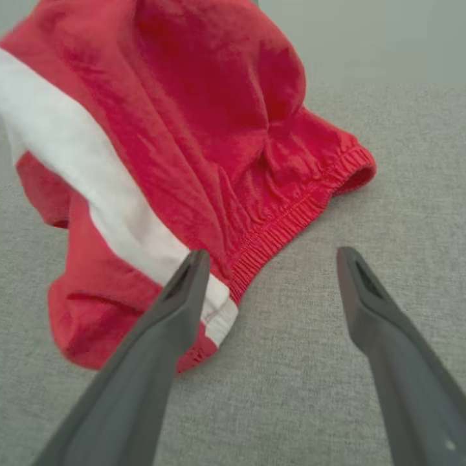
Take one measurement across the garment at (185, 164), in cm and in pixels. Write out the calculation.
Real size ≈ 16.8 cm
Opposite edges: (35, 207), (329, 123)
Apparent size = sqrt((329 - 35)^2 + (207 - 123)^2) = 306 px
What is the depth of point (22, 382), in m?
0.163
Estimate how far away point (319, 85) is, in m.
0.319
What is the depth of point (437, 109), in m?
0.264
